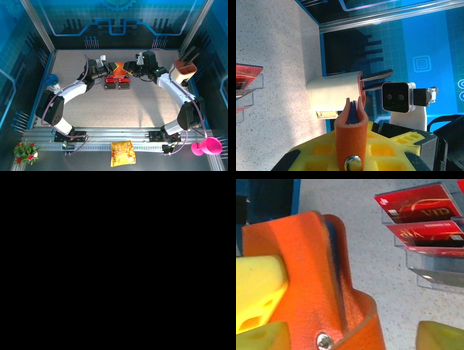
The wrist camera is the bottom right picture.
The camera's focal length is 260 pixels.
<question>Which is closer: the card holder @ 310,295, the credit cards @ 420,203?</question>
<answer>The card holder</answer>
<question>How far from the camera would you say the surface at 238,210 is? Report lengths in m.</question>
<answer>0.194m</answer>
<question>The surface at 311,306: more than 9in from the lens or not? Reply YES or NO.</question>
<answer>NO</answer>
